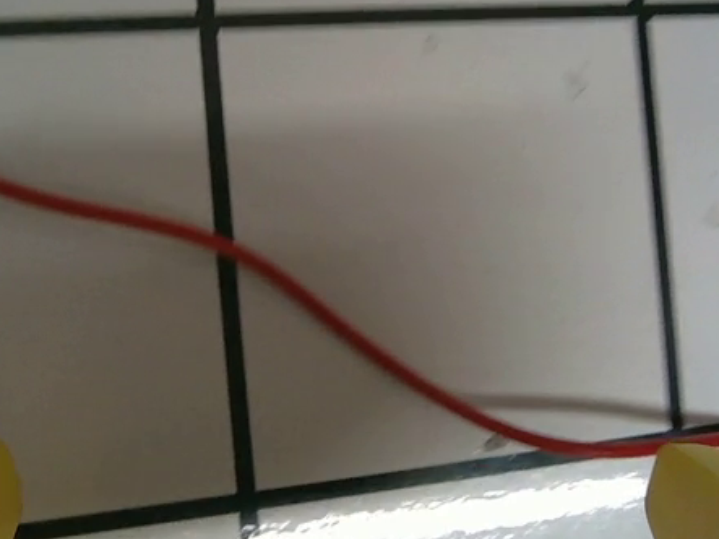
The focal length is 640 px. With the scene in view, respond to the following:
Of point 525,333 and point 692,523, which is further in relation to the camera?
point 525,333

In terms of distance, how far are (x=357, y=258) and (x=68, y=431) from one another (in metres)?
0.07

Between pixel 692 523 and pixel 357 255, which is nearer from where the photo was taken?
pixel 692 523

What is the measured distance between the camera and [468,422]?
0.14m

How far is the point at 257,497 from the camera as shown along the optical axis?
0.13 meters

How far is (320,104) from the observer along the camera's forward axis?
5.32 inches

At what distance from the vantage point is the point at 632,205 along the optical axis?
151mm

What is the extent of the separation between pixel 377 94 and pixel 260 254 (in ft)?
0.14

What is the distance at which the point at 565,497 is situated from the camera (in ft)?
0.49

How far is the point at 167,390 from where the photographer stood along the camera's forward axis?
0.13m

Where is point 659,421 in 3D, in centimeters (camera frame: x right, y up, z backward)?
(6.9, -3.5, -15.4)

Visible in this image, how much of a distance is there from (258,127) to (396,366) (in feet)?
0.19

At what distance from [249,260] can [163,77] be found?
42mm

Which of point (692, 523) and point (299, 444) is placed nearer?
point (692, 523)

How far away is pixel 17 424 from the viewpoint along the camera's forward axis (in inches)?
4.88

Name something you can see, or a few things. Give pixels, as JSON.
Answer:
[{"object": "red cable", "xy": [296, 288]}]

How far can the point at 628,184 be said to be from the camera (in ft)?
0.49

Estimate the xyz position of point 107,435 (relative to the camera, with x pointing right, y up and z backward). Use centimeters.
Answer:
(-5.1, -3.3, -12.8)
